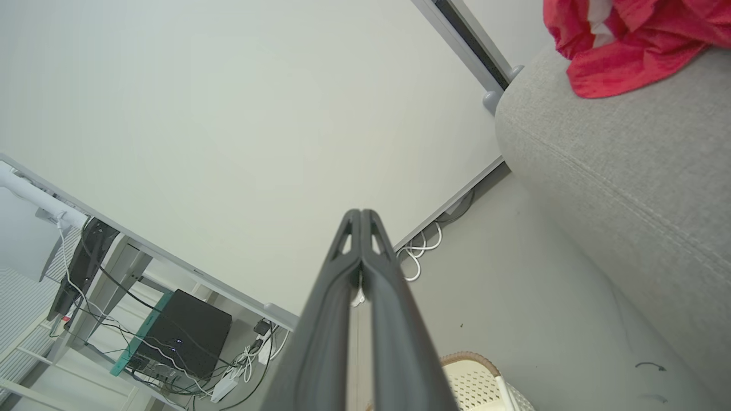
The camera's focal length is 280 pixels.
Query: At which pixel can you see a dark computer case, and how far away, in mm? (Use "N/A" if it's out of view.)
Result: (183, 336), 1781 mm
